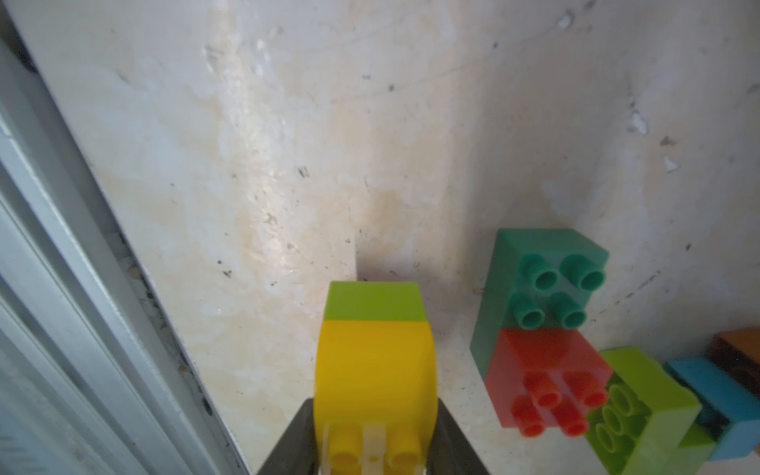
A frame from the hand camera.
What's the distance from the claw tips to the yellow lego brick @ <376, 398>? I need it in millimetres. ~30 millimetres.
